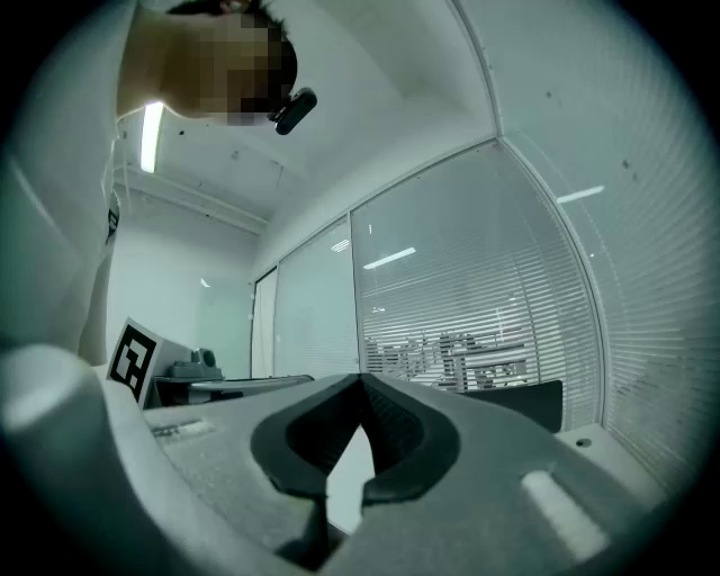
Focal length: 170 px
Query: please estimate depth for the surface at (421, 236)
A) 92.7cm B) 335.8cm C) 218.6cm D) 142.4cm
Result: A) 92.7cm
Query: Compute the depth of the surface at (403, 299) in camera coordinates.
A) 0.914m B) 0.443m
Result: A) 0.914m
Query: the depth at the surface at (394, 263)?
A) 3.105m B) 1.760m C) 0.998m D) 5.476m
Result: C) 0.998m
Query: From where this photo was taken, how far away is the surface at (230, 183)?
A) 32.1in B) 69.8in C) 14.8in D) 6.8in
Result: B) 69.8in
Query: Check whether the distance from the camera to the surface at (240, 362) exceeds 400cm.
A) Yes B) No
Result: B) No
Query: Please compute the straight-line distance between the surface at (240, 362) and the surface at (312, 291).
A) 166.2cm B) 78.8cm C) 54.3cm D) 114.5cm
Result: A) 166.2cm
